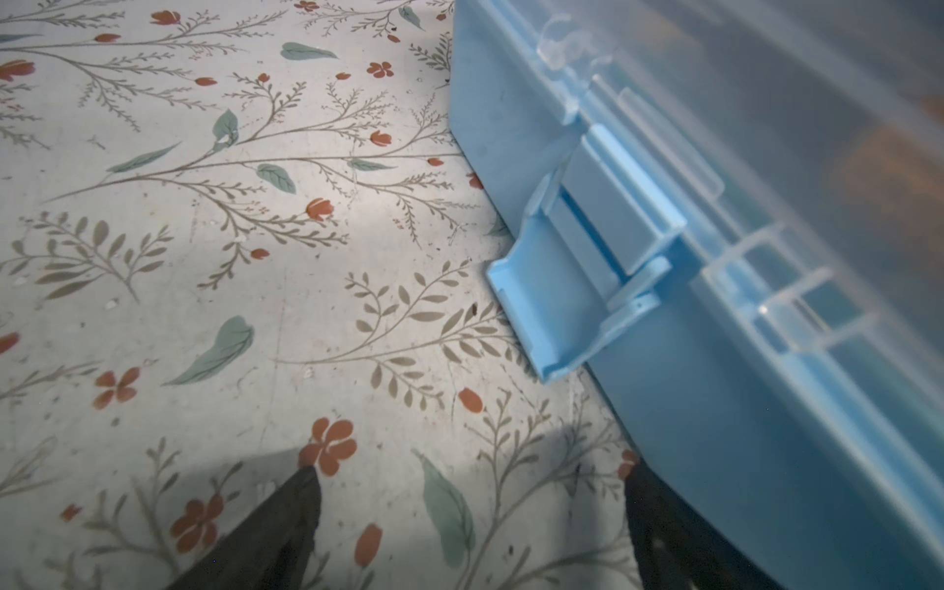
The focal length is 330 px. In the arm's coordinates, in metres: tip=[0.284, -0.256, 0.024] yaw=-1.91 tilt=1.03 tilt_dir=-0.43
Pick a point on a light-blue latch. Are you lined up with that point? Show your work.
Light-blue latch: pixel (581, 269)
Going straight down, the gripper lands at: (463, 490)
Error right in the picture ≈ 0.033 m
Error up in the picture ≈ 0.057 m
Picture right, in the arm's axes = (cos(yaw), sin(yaw)) = (cos(-1.91), sin(-1.91)) = (-0.333, -0.943)
Picture up, in the arm's axes = (-sin(yaw), cos(yaw)) = (0.943, -0.333)
Move = error right × picture right + error up × picture up = 0.033 × (-0.333, -0.943) + 0.057 × (0.943, -0.333) = (0.043, -0.050) m
Target = tip + move = (0.284, -0.256) + (0.043, -0.050) = (0.327, -0.306) m
Distance to move = √(0.043² + (-0.050)²) = 0.066 m
Lined up (within 0.02 m)? 0.066 ≥ 0.02, so no
